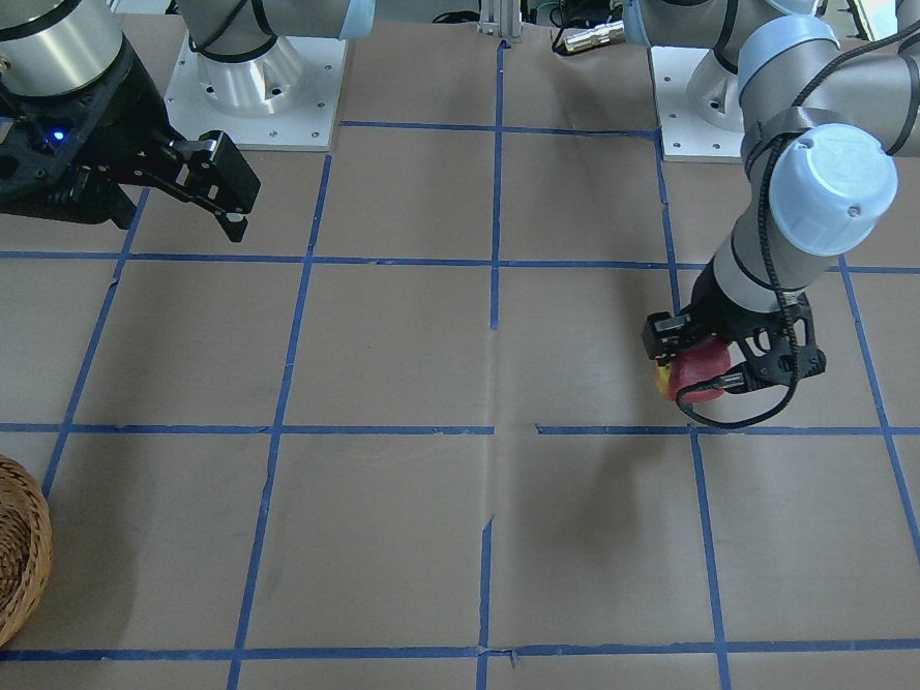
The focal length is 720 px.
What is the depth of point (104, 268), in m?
0.941
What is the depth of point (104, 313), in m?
0.903
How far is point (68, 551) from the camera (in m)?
0.763
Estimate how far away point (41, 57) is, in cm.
38.5
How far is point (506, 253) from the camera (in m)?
0.981
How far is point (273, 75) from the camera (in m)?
1.039
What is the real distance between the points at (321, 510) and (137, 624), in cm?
20.4
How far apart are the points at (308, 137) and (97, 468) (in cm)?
52.2
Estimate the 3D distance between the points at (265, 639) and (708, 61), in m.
0.949
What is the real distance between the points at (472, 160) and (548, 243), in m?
0.180
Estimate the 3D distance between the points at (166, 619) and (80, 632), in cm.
8.0
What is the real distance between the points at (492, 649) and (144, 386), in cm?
51.3
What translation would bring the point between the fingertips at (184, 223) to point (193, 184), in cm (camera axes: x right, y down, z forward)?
3.9, -1.9, -6.4
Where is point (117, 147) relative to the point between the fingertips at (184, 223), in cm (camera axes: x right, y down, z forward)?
2.1, -3.1, -12.4
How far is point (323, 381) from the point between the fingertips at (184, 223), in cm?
33.5
